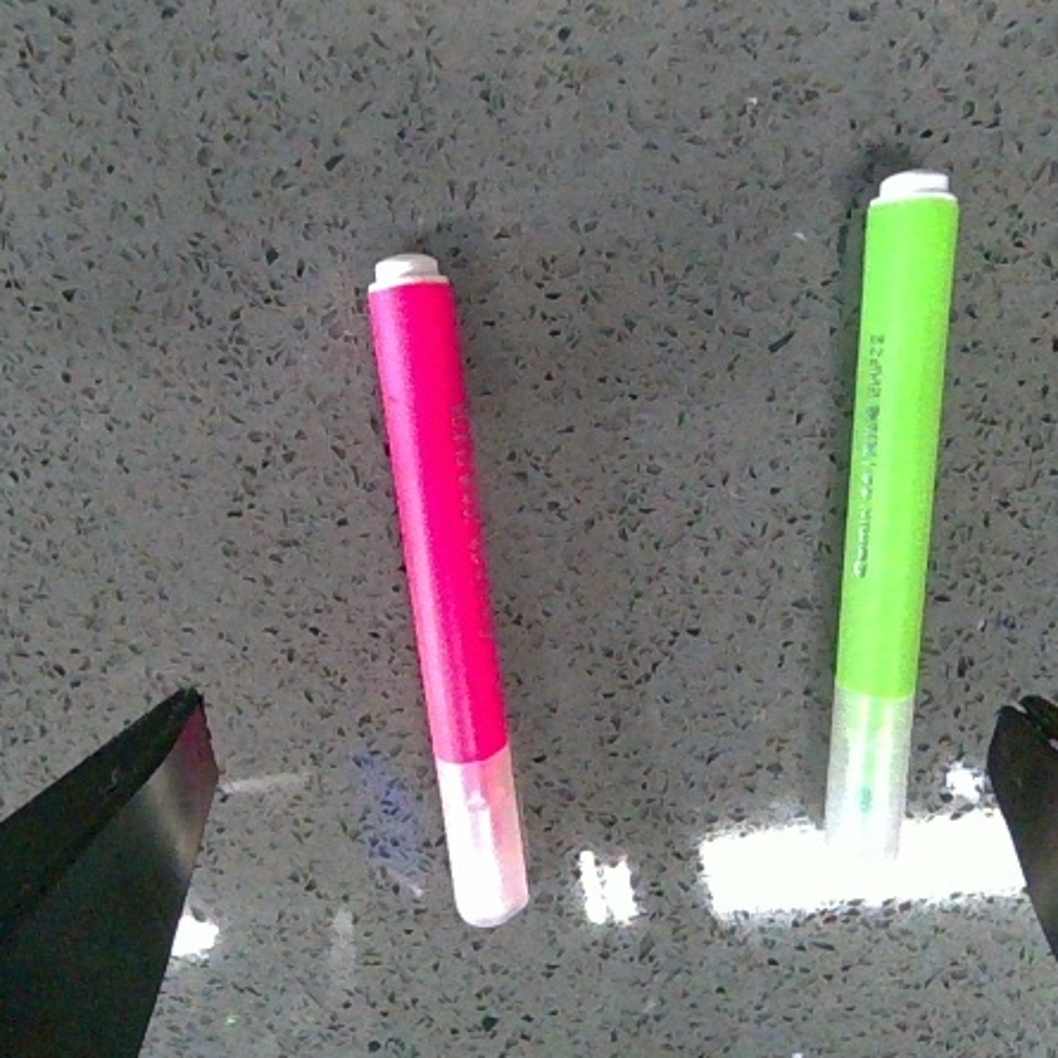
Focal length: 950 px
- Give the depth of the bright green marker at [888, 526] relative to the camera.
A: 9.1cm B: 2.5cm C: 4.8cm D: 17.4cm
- D
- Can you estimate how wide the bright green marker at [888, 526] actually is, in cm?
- 1.5cm
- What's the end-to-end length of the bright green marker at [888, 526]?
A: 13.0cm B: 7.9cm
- A
